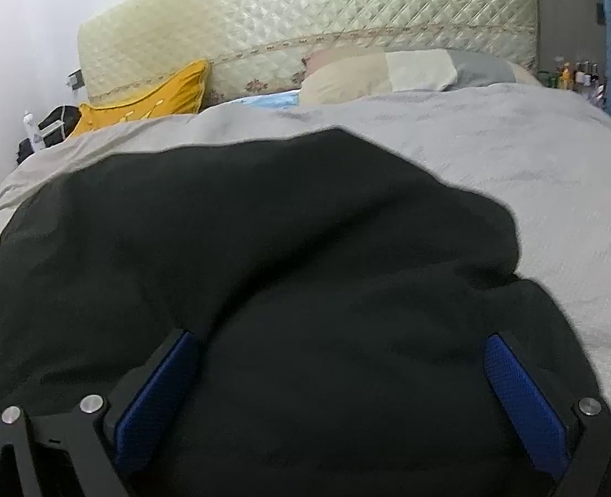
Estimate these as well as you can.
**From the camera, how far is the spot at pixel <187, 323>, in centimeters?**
12.6 cm

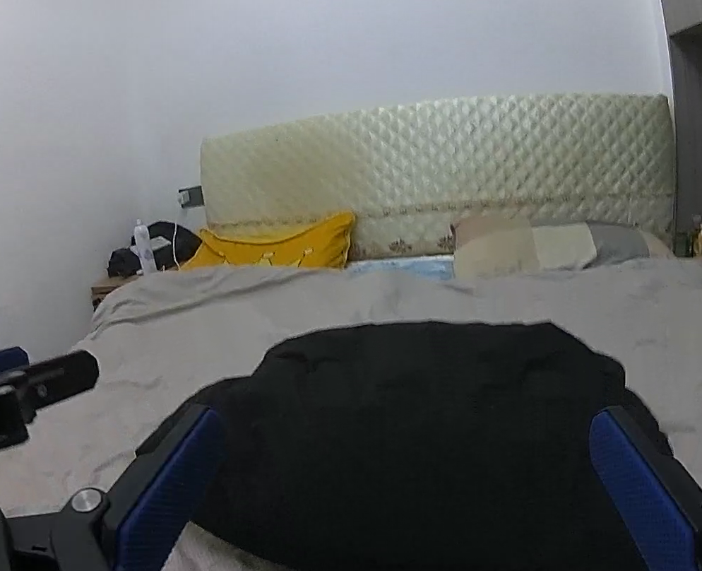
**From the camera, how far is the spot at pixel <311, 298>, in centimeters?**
110.1 cm

